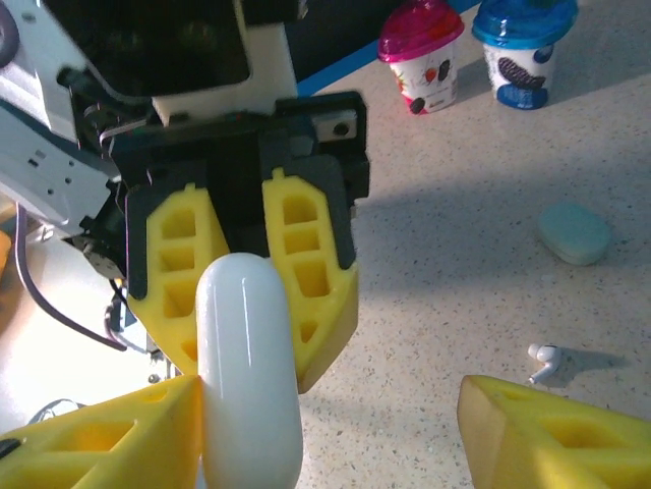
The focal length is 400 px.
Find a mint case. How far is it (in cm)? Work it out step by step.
Location: (575, 232)
Edges: (557, 257), (587, 210)
Size in the image = sqrt((587 - 557)^2 + (257 - 210)^2) = 56 px
True size: about 4.8 cm
Depth = focal length * true size / size in the image = 400 * 4.8 / 56 = 34.3 cm
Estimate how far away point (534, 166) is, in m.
0.41
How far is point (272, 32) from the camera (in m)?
0.13
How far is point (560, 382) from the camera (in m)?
0.30
